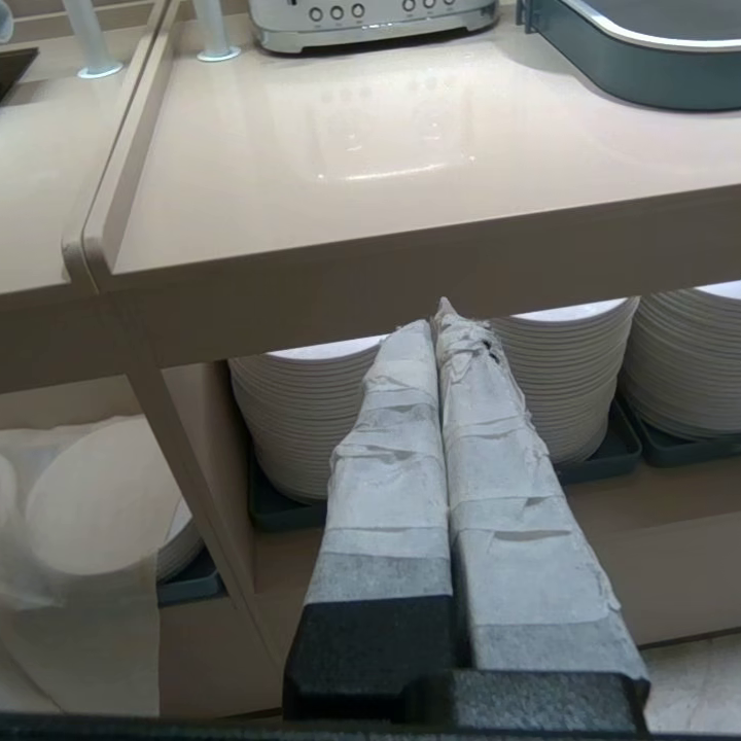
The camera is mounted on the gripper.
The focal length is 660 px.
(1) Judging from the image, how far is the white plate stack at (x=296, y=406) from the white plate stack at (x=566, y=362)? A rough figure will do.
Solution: approx. 31 centimeters
